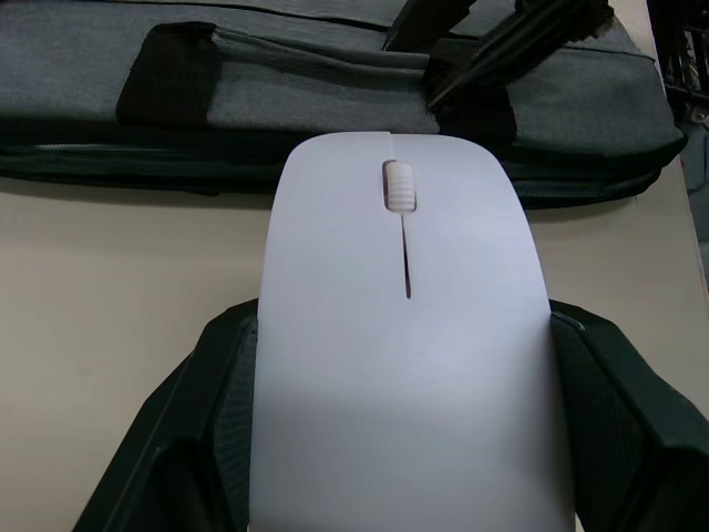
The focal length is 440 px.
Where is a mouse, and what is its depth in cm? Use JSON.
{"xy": [410, 412], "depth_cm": 7.0}
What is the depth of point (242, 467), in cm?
6.5
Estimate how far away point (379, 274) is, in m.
0.081
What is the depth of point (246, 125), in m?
0.176
